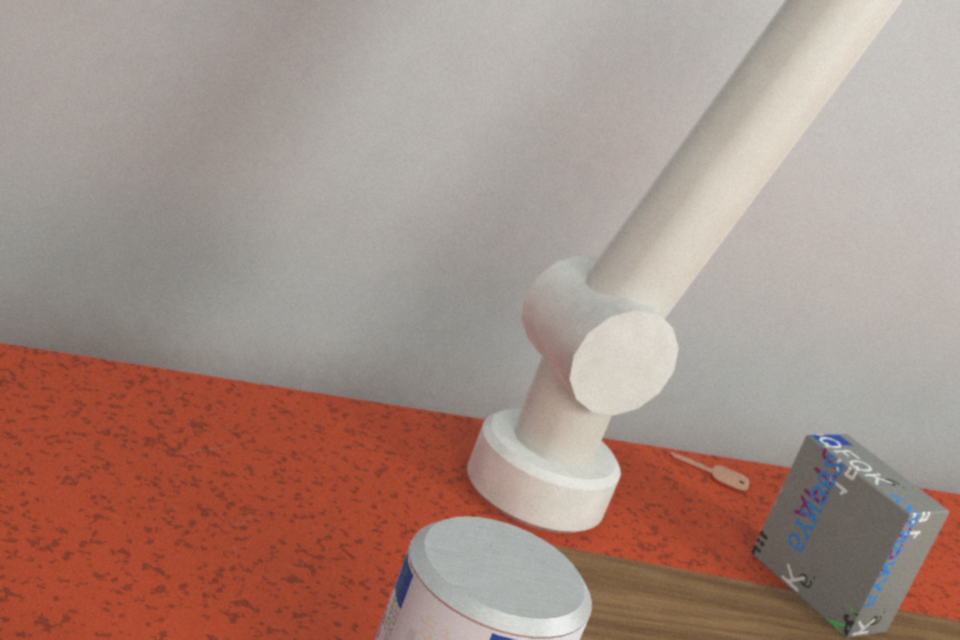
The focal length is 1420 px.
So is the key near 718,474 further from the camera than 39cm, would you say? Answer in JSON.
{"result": true}

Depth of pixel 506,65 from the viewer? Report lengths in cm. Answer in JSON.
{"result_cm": 94.1}

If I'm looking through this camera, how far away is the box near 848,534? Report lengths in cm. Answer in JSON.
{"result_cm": 77.5}

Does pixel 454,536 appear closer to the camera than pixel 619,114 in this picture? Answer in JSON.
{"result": true}

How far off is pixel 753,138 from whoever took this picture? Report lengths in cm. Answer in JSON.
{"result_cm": 72.1}

